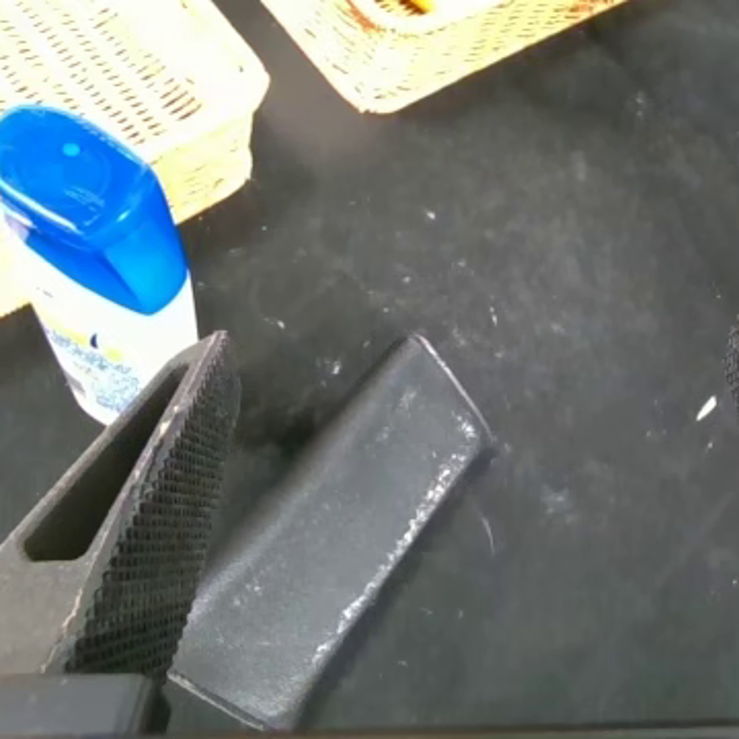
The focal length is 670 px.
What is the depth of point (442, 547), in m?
0.326
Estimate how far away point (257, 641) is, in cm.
25.5
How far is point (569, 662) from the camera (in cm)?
32.5
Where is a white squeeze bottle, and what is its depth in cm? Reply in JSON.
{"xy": [79, 193], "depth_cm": 16.5}
